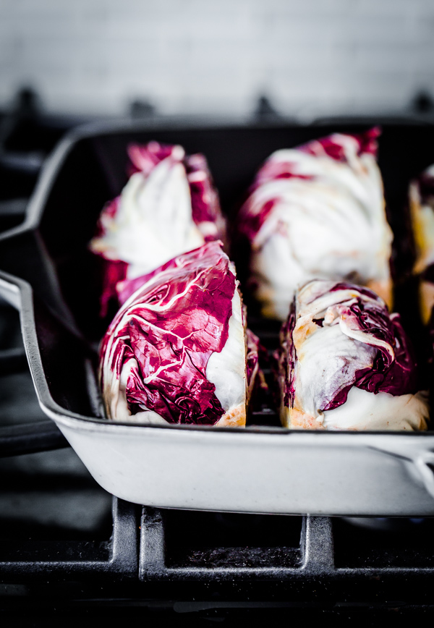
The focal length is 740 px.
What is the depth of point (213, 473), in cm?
25.4
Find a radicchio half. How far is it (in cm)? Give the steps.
Position in the image: (318, 219)
Edges: (267, 315), (375, 128)
Span in pixels = √((375 − 267)² + (315 − 128)²) = 216 px
True span ≈ 10.5 cm
Depth = focal length × true span ÷ span in pixels = 740 × 10.5 ÷ 216 = 36.0 cm
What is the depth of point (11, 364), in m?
0.356
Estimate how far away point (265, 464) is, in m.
0.249
